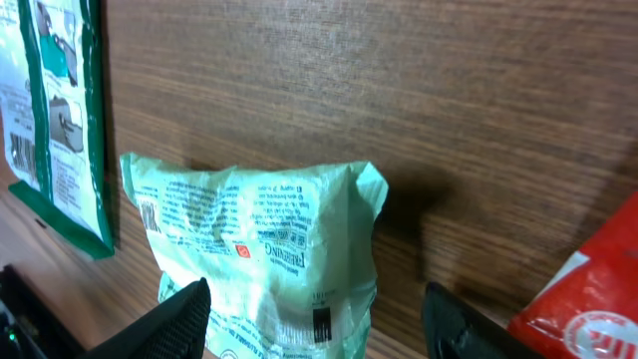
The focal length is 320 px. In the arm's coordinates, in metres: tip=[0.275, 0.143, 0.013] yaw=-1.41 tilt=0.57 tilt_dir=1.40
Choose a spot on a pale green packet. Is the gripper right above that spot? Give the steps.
Pale green packet: at (264, 230)
Where the gripper would land: (315, 297)
Error right in the image ≈ -0.015 m
Error up in the image ≈ 0.020 m
Image right, in the arm's axes = (cos(yaw), sin(yaw)) = (cos(-1.41), sin(-1.41)) = (0.160, -0.987)
Image up, in the arm's axes = (-sin(yaw), cos(yaw)) = (0.987, 0.160)
Move = error right × image right + error up × image up = -0.015 × (0.160, -0.987) + 0.020 × (0.987, 0.160) = (0.017, 0.018) m
Goal = tip + move = (0.275, 0.143) + (0.017, 0.018) = (0.292, 0.161) m
Length of the move = √(0.017² + 0.018²) = 0.025 m
Lined up (within 0.02 m)? 0.025 ≥ 0.02, so no
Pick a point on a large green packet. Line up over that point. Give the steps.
Large green packet: at (50, 28)
Where the gripper would land: (315, 297)
Error right in the image ≈ -0.187 m
Error up in the image ≈ 0.094 m
Image right, in the arm's axes = (cos(yaw), sin(yaw)) = (cos(-1.41), sin(-1.41)) = (0.160, -0.987)
Image up, in the arm's axes = (-sin(yaw), cos(yaw)) = (0.987, 0.160)
Move = error right × image right + error up × image up = -0.187 × (0.160, -0.987) + 0.094 × (0.987, 0.160) = (0.063, 0.200) m
Goal = tip + move = (0.275, 0.143) + (0.063, 0.200) = (0.338, 0.343) m
Length of the move = √(0.063² + 0.200²) = 0.210 m
Lined up before the move (within 0.02 m)? 0.210 ≥ 0.02, so no
